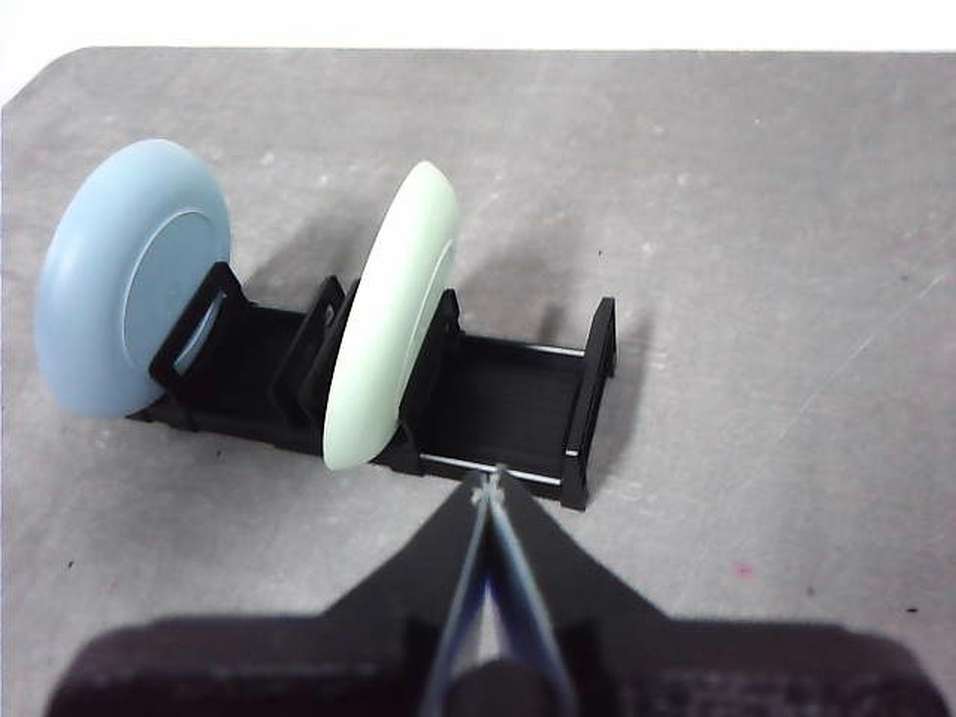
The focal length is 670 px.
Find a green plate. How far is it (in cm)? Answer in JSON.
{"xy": [386, 317], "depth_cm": 33.0}
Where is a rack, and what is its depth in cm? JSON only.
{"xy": [510, 399], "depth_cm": 49.3}
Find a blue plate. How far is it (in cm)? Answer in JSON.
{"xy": [130, 280], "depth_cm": 43.3}
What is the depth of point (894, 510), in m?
0.410
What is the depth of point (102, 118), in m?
0.810
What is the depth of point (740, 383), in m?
0.475
